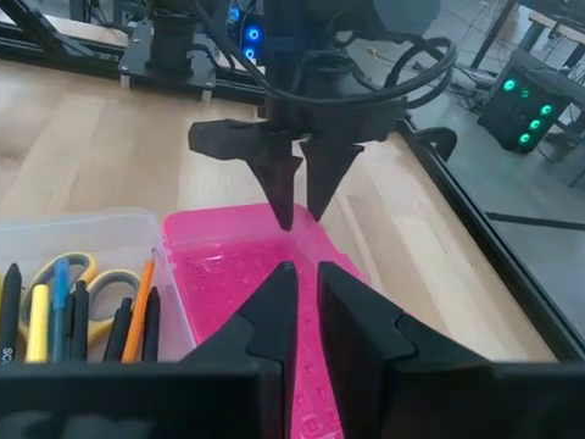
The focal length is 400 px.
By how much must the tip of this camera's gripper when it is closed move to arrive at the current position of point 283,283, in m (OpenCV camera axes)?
(-0.007, -0.004, -0.020)

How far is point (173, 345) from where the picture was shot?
24.9 cm

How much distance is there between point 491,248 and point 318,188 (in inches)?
8.57

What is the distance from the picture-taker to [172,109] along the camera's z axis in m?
0.501

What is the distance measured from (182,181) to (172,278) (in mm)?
164

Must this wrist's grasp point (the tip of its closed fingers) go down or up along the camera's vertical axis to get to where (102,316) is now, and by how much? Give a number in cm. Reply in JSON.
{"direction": "down", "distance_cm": 4.6}

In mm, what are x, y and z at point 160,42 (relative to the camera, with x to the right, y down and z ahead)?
(-172, -230, 504)

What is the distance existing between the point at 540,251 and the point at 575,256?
0.241 m

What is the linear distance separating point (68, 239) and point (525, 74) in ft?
11.722

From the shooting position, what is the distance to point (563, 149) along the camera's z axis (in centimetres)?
315.4

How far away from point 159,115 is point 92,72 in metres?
0.120

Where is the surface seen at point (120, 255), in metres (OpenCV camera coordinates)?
(-0.129, 0.027, 0.292)

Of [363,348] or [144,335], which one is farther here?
[144,335]

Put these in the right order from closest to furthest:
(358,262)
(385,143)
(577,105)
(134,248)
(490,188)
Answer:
(134,248)
(358,262)
(385,143)
(490,188)
(577,105)

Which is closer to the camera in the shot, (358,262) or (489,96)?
(358,262)

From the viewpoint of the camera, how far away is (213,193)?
1.310ft

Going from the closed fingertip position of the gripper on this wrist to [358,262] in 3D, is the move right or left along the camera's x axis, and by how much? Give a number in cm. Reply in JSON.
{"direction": "right", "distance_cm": 5.7}

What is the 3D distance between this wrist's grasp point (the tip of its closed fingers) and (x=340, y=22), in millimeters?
210

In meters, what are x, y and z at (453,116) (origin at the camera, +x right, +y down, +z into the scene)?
(1.359, -0.870, 3.413)

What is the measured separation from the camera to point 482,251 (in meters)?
0.453

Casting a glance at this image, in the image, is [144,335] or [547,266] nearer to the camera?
[144,335]

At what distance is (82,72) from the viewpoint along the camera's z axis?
0.504 m

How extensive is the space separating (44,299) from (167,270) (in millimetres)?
75

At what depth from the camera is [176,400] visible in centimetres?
3.4

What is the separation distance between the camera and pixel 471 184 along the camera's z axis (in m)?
2.545

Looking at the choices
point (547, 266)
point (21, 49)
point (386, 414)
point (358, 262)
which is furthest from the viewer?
point (547, 266)

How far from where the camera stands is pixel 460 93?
12.378 ft
